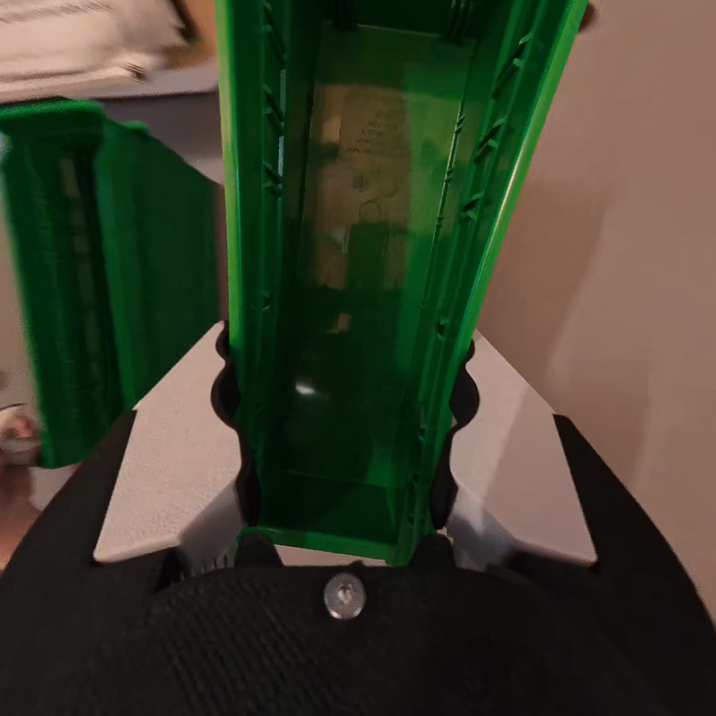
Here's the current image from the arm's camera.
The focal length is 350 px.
Operator: Find the depth of the single green bin located at [378, 206].
a: 53 millimeters b: 100 millimeters c: 187 millimeters
Robot: c
Operator: Find the depth of the spot at [231, 61].
a: 163 millimeters b: 96 millimeters c: 56 millimeters d: 278 millimeters
Robot: b
Operator: Find the depth of the spot at [512, 224].
a: 591 millimeters b: 302 millimeters c: 1156 millimeters
Robot: b
Operator: Find the depth of the spot at [239, 440].
a: 174 millimeters b: 116 millimeters c: 78 millimeters d: 52 millimeters
Robot: c
Operator: Find the depth of the spot at [524, 496].
a: 225 millimeters b: 69 millimeters c: 125 millimeters
Robot: b
